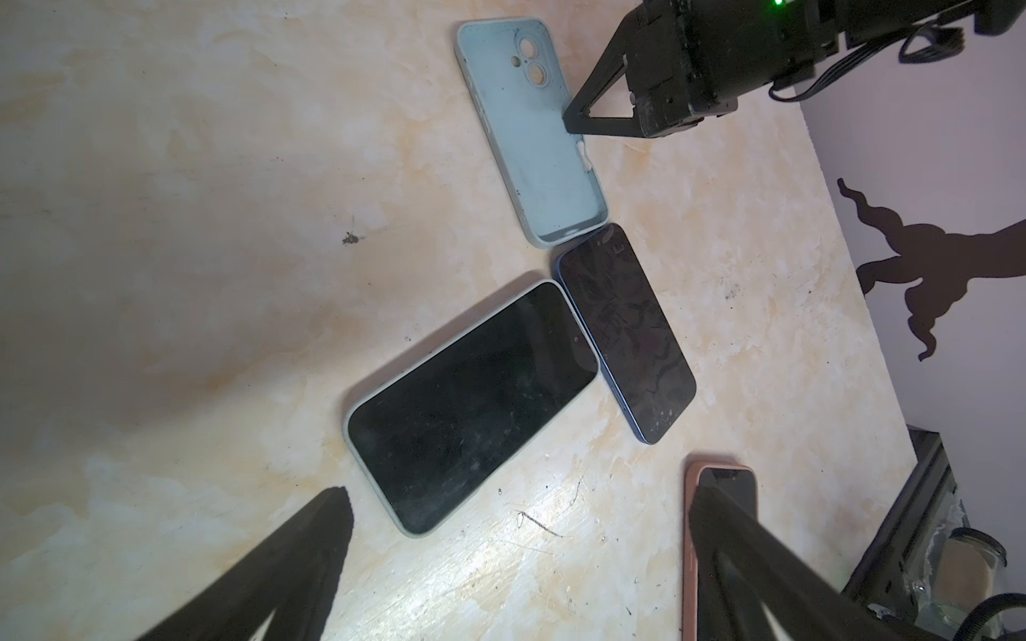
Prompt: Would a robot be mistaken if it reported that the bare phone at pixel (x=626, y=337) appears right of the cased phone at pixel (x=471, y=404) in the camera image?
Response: no

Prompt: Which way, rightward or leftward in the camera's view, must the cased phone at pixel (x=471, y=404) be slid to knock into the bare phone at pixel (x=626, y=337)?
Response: rightward

